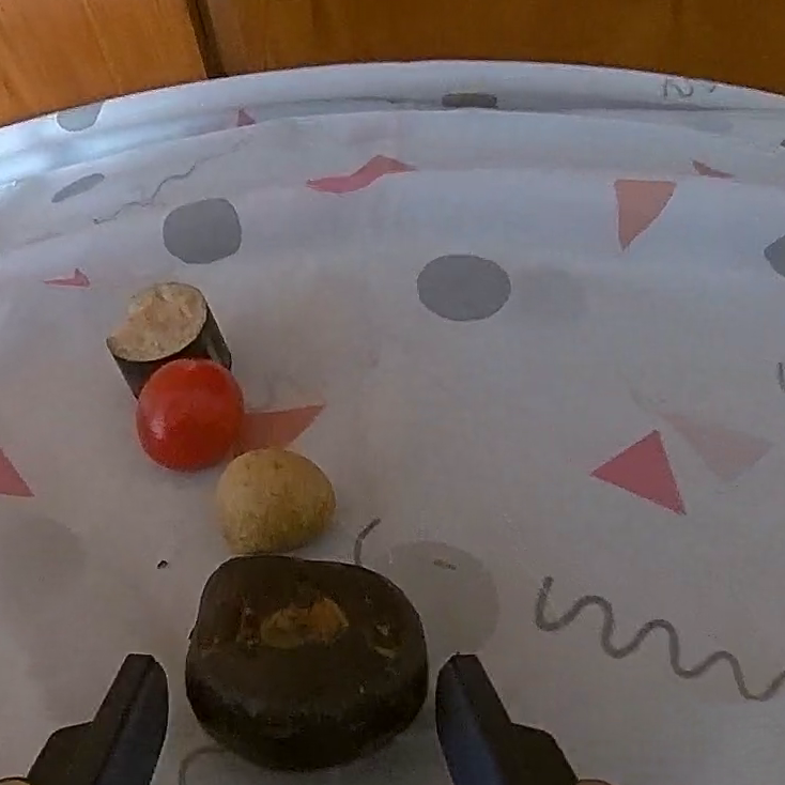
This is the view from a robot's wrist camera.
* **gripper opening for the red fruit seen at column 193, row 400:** 0.029 m
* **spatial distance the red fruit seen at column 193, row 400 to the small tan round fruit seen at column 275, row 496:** 0.040 m
